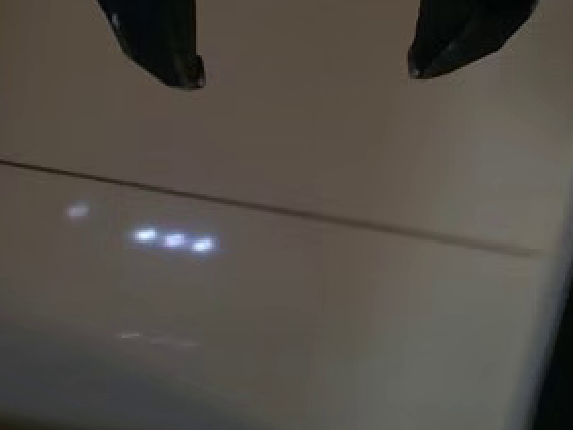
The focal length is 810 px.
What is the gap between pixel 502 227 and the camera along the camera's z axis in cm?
72.6

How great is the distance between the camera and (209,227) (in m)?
0.709

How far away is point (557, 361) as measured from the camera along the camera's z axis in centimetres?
76.9

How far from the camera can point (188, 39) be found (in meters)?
0.094

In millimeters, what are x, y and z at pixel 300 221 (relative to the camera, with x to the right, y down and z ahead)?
(11, 5, 714)

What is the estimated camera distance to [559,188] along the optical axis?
0.718 m

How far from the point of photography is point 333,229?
2.356 ft

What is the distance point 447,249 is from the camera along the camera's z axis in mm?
730

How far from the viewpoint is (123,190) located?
0.692 meters

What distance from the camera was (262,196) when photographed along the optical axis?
70.3cm

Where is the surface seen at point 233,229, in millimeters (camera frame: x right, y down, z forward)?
(-48, 12, 712)
